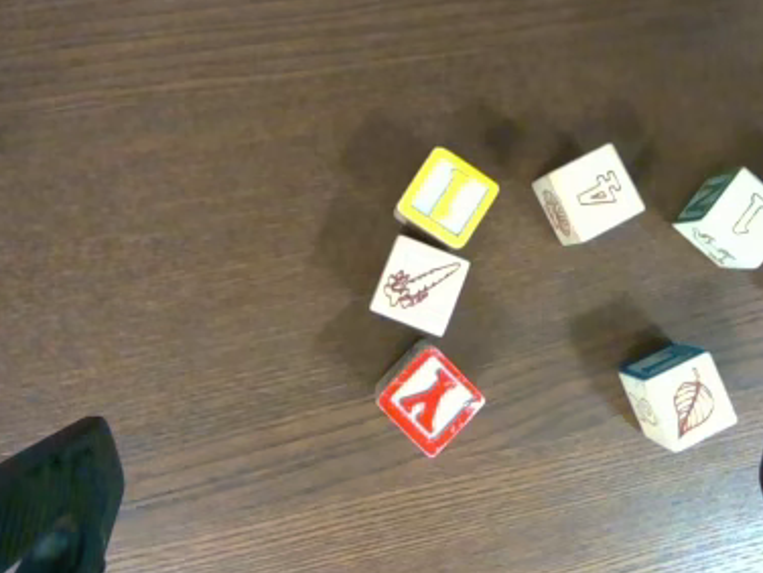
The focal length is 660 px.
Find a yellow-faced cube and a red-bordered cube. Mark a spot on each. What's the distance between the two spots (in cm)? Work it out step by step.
Yellow-faced cube: at (447, 202), depth ≈ 25.2 cm
Red-bordered cube: at (429, 397), depth ≈ 24.5 cm
Offset in the image plane ≈ 7.3 cm
Depth offset = 25.2 - 24.5 = 0.7 cm
Distance = √(offset in the image plane² + depth offset²) = √(7.3² + 0.7²) = 7.3 cm
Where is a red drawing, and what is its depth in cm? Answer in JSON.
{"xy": [400, 283], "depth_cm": 24.8}
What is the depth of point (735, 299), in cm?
29.4
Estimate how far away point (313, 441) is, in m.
0.268
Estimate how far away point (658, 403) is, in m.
0.255
